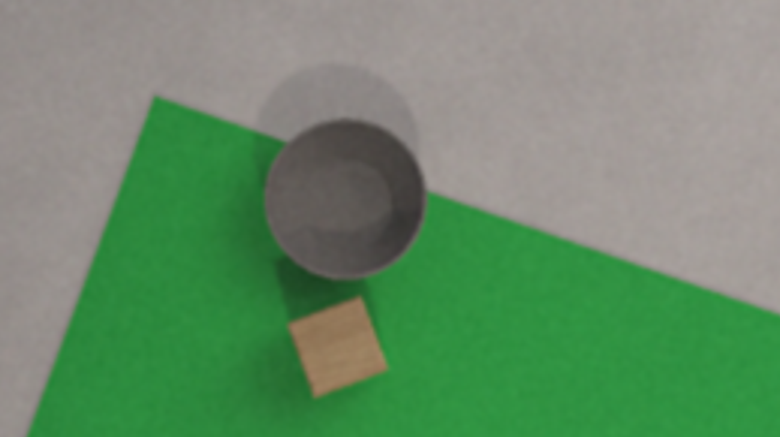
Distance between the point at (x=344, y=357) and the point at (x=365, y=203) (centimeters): 10.3 cm
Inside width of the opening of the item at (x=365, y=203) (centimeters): 9.0 cm
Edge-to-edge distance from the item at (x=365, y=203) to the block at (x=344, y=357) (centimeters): 1.1 cm
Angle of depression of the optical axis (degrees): 82°
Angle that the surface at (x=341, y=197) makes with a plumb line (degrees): 90°
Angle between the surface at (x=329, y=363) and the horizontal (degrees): 0°
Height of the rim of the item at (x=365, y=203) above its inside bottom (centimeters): 3.0 cm
